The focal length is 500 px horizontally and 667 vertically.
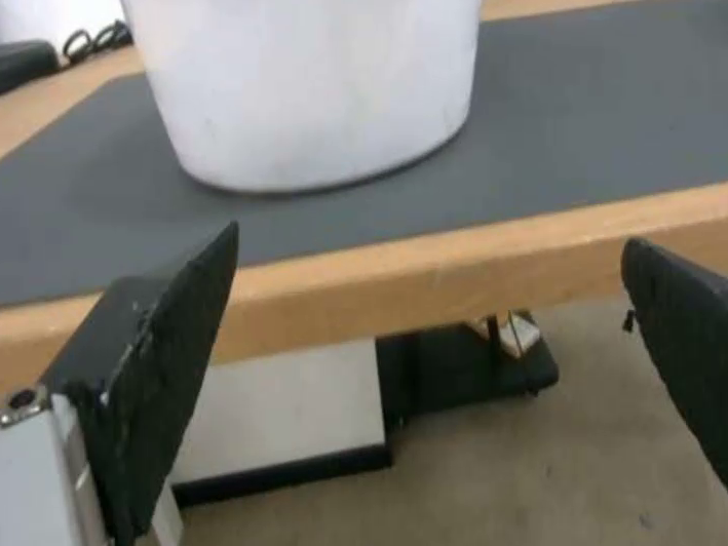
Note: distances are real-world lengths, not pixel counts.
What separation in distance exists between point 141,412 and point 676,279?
106 mm

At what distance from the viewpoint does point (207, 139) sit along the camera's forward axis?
0.268 meters

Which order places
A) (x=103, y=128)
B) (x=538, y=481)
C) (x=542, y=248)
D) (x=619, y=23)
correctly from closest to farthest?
(x=542, y=248) → (x=103, y=128) → (x=619, y=23) → (x=538, y=481)

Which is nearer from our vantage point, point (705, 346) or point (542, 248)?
point (705, 346)

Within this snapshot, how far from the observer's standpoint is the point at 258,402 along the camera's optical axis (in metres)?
1.107

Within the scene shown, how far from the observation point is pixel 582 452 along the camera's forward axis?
1.104 meters

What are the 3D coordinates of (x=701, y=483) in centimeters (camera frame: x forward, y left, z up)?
(100.5, -70.5, -33.1)

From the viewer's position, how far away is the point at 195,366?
11.0 centimetres

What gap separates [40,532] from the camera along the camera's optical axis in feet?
0.216

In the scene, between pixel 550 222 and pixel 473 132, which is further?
pixel 473 132

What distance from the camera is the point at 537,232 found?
229 millimetres

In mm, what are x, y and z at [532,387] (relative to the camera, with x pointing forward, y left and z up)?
(1219, -418, -212)

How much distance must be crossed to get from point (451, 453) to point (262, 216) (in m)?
0.988

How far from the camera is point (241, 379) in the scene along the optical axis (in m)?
1.084

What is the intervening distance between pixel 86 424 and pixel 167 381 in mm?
19

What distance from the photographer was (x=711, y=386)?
0.295 feet

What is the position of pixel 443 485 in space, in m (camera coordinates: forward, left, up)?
(1.096, -0.175, -0.350)

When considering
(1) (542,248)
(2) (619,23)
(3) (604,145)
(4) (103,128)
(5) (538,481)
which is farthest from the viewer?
(5) (538,481)

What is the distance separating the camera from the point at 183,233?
0.857 ft

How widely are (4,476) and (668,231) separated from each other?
0.816 ft

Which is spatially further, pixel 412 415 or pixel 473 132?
pixel 412 415

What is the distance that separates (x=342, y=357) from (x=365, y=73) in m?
0.854

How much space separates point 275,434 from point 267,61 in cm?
97.5
